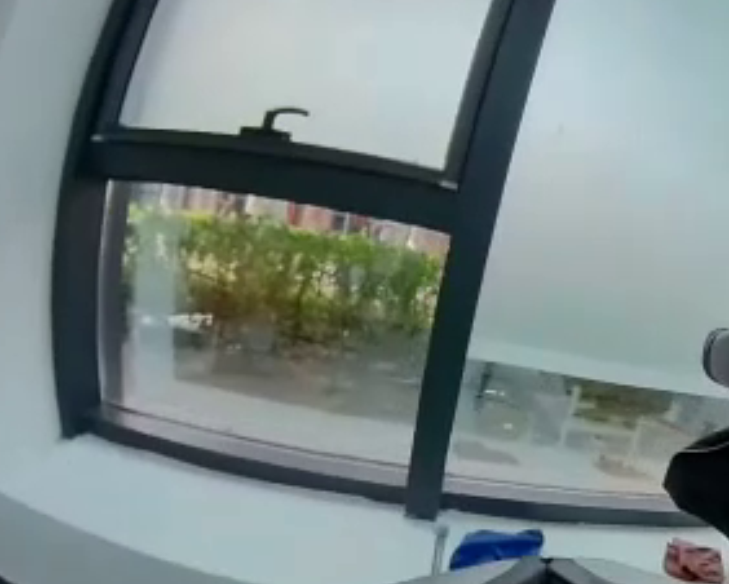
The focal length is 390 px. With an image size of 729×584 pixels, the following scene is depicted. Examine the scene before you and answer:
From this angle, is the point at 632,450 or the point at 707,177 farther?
the point at 632,450

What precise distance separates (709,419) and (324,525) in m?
1.01

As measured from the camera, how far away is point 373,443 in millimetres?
926

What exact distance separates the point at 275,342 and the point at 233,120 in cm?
48.5

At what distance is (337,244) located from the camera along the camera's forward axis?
2.983 feet

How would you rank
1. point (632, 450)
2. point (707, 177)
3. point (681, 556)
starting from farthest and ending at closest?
point (632, 450) > point (707, 177) > point (681, 556)

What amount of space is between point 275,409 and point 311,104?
2.214 ft

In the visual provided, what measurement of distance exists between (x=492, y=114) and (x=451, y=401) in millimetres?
559

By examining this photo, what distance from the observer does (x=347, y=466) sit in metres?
0.90

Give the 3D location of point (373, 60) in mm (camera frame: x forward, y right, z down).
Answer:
(795, -12, -467)

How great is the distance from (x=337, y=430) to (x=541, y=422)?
1.627 feet

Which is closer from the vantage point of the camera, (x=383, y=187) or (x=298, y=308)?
(x=383, y=187)

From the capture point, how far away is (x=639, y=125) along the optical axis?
0.71 metres

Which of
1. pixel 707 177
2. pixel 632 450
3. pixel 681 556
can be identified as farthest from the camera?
pixel 632 450

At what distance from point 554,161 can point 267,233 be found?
645mm

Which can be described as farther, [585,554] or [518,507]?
[518,507]

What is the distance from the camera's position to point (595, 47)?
72.6 centimetres

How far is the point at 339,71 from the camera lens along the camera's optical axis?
2.667 ft

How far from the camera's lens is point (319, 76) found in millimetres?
824

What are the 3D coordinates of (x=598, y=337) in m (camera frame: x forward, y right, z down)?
(0.760, 0.512, 0.091)

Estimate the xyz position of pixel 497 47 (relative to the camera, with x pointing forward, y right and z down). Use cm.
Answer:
(69.3, 21.2, -48.3)

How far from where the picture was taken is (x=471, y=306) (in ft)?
2.37

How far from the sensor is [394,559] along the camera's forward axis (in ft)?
2.16
